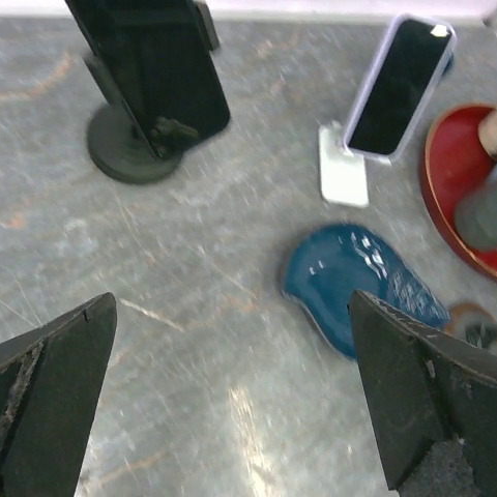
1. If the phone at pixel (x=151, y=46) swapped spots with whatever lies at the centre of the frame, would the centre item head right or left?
Left.
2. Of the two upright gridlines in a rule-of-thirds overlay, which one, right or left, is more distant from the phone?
Right.
